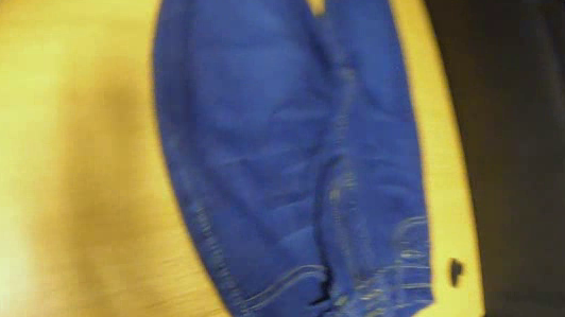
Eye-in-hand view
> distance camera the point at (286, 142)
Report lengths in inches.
The camera is 11.1 in from the point at (286, 142).
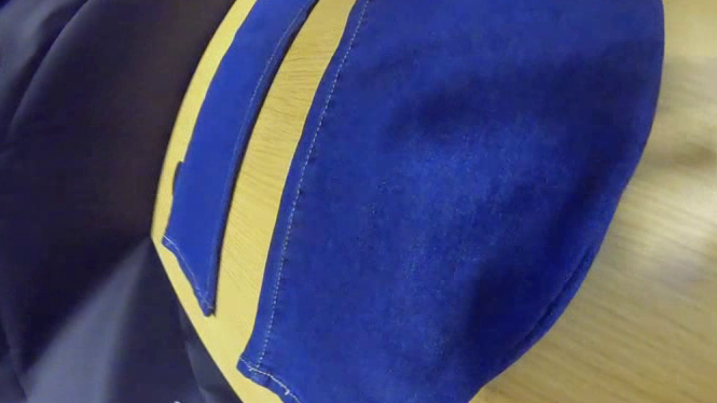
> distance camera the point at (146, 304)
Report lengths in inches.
The camera is 22.6 in from the point at (146, 304).
